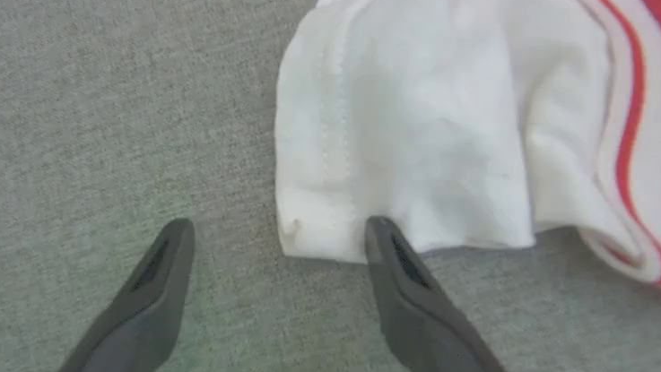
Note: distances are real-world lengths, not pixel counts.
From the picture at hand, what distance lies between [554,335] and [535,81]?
0.193 ft

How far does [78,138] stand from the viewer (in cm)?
11.1

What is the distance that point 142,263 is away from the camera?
8.5cm

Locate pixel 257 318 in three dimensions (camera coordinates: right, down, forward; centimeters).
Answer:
(-1.7, 3.2, 10.2)

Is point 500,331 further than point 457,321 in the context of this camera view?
Yes

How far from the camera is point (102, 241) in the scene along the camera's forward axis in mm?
105

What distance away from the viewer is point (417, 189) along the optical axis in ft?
0.35

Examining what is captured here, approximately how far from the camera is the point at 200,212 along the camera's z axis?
0.11 meters

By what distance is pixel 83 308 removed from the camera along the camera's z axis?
10.1cm

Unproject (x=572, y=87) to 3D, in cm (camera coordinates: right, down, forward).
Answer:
(5.4, -2.2, 10.8)

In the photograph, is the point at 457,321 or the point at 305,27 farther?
the point at 305,27

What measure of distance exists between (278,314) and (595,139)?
8.1cm

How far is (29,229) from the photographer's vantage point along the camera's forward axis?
105 millimetres

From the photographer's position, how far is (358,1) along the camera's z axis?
0.376ft

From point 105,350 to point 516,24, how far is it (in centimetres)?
11.5

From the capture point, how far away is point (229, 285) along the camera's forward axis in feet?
0.34

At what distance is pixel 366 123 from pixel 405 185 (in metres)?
0.02

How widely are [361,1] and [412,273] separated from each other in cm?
6.9

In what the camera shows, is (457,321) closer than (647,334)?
Yes

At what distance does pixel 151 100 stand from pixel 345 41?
0.05 metres

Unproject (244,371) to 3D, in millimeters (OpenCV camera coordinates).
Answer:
(-20, 44, 99)
